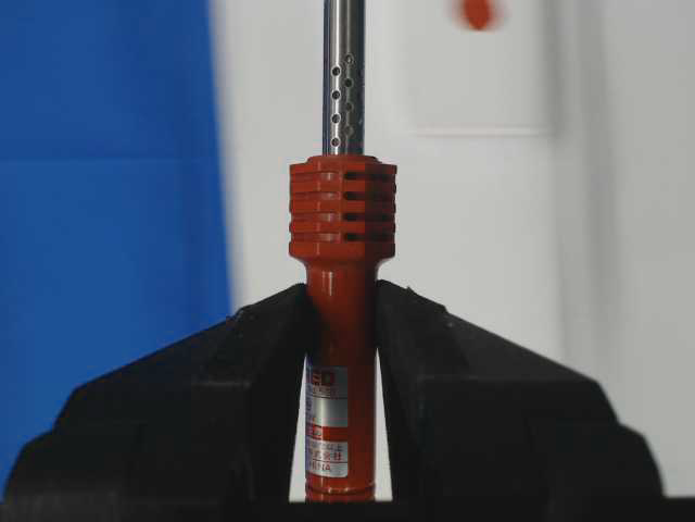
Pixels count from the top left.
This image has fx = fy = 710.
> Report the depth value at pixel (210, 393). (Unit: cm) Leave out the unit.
8.2
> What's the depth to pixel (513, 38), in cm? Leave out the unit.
31.0
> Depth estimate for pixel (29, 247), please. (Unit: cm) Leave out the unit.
30.9
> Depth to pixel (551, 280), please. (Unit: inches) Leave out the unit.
12.3
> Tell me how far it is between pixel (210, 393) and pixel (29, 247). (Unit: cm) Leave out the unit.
25.9
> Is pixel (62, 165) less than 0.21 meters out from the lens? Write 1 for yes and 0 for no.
0
